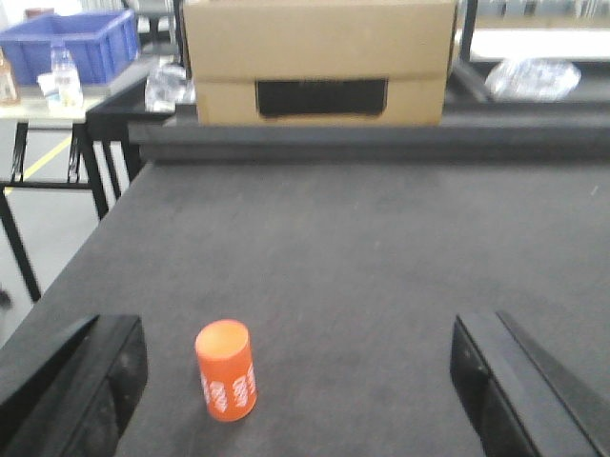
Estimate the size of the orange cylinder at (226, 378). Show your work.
Real span ≈ 9.0 cm
Edge pixels: (219, 320), (232, 420)
Span in pixels = sqrt((232 - 219)^2 + (420 - 320)^2) = 101 px
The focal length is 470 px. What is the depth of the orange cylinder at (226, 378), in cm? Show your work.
Depth = focal length * real span / span in pixels = 470 * 9.0 / 101 = 41.9 cm
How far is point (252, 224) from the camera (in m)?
0.719
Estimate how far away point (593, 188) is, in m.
0.800
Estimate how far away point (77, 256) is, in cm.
66.2
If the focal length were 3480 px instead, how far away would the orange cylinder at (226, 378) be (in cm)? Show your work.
Depth = focal length * real span / span in pixels = 3480 * 9.0 / 101 = 310.1 cm
